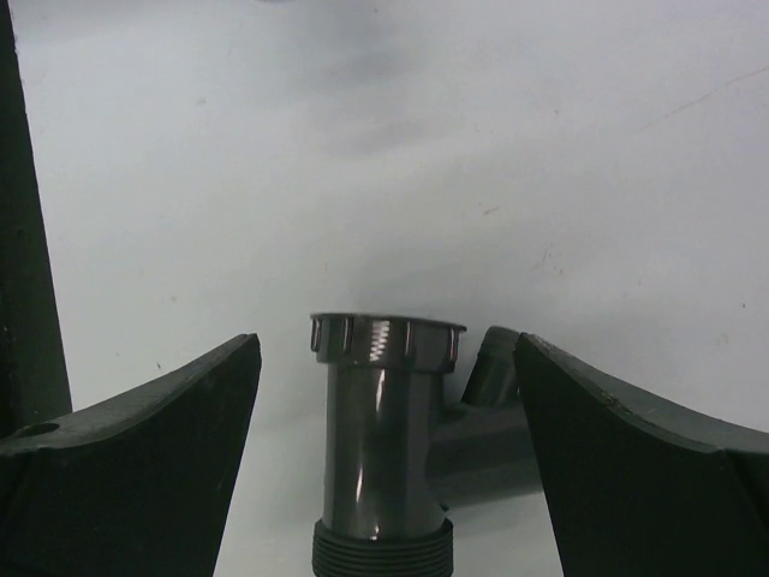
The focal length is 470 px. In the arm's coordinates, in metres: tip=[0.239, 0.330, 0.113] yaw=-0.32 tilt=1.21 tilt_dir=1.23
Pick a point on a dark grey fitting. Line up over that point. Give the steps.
Dark grey fitting: at (410, 456)
Spot straight below the gripper: (381, 363)
Error right in the picture ≈ 0.012 m
Error up in the picture ≈ -0.034 m
Picture right, in the arm's axes = (cos(yaw), sin(yaw)) = (cos(-0.32), sin(-0.32)) = (0.949, -0.315)
Picture up, in the arm's axes = (-sin(yaw), cos(yaw)) = (0.315, 0.949)
Move = error right * picture right + error up * picture up = 0.012 * (0.949, -0.315) + (-0.034) * (0.315, 0.949) = (0.001, -0.036) m
Target = tip + move = (0.239, 0.330) + (0.001, -0.036) = (0.240, 0.294) m
Distance to move = sqrt(0.001^2 + (-0.036)^2) = 0.036 m
Lined up before moving (within 0.02 m)? 0.036 >= 0.02, so no
